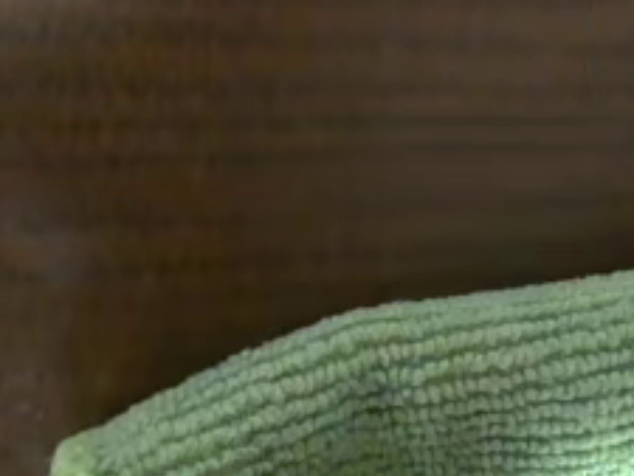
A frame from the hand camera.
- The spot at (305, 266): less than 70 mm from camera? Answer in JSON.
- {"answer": false}
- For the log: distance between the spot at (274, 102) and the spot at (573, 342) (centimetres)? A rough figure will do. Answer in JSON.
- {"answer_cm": 4}
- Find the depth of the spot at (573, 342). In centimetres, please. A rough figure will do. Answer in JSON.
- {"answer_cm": 9}
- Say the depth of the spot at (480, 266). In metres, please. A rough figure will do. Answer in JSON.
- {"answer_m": 0.09}
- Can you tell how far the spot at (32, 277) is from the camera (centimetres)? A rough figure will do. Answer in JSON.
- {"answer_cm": 9}
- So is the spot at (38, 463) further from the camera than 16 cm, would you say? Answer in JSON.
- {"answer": false}
